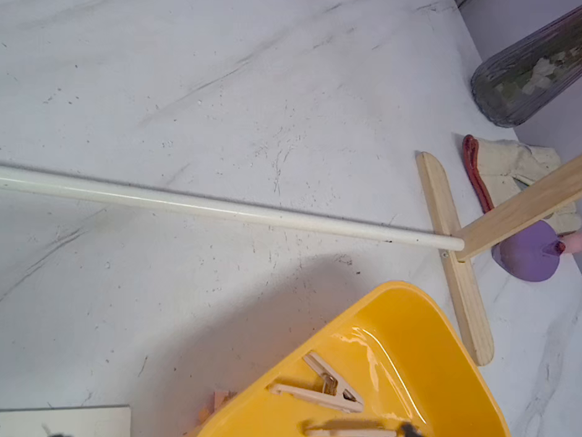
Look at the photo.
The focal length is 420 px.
Could you estimate how far the spot at (428, 286) is from the camera in cm? No need to be exact. Digits only.
44

Could you estimate how far the spot at (264, 30) is from the camera in cm? No need to be exact. Digits only.
45

Could you estimate how far the spot at (310, 202) is from the camera in cm? No need to be exact. Digits only.
40

Could you estimate how far the spot at (50, 130) is from the camera in cm? No need to be exact. Digits only.
28

Could you estimate how far the spot at (362, 50) is from the camera in cm? No need to be exact. Digits only.
55

Could you estimate how far the spot at (3, 31) is from the camera in cm? No need to be exact. Digits only.
29

In this picture, how far from the camera is the spot at (167, 203) in cm? No need to be exact. Digits only.
30

Determine the distance from the spot at (167, 203) to the spot at (3, 31). Report lengths in cm. No need to be exact. Digits only.
17

